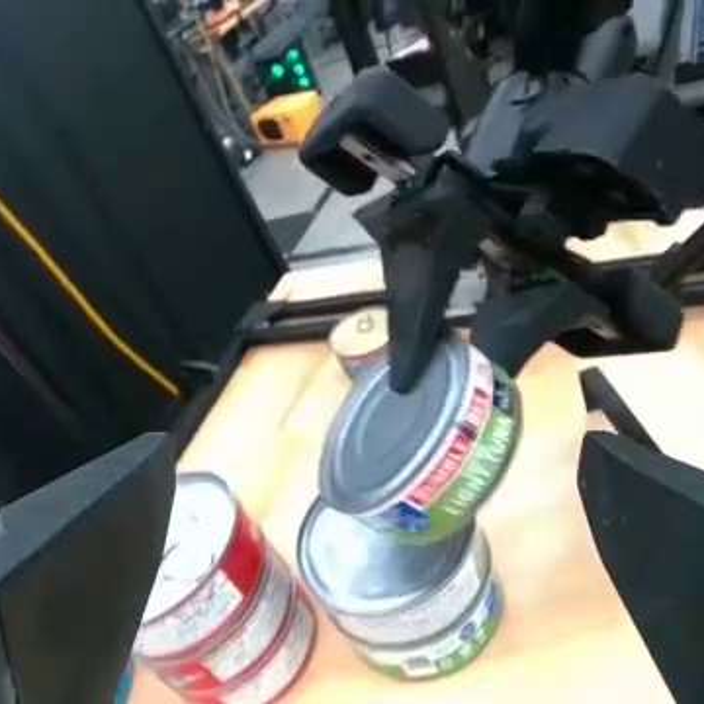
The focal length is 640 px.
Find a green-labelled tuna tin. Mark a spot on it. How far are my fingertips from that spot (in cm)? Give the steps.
Where the fingertips would meet: at (368, 469), depth ≈ 11.0 cm
Green-labelled tuna tin: at (419, 442), depth ≈ 23.2 cm
Ahead = object depth − fingertip depth = 23.2 − 11.0 = 12.2 cm
Right of the fingertips ≈ 3.0 cm
Down from the fingertips ≈ 1.2 cm
Total distance = √(ahead² + right² + down²) = √(12.2² + 3.0² + 1.2²) = 12.6 cm
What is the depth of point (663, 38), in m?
0.806
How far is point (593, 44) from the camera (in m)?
0.258
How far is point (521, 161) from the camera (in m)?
0.256
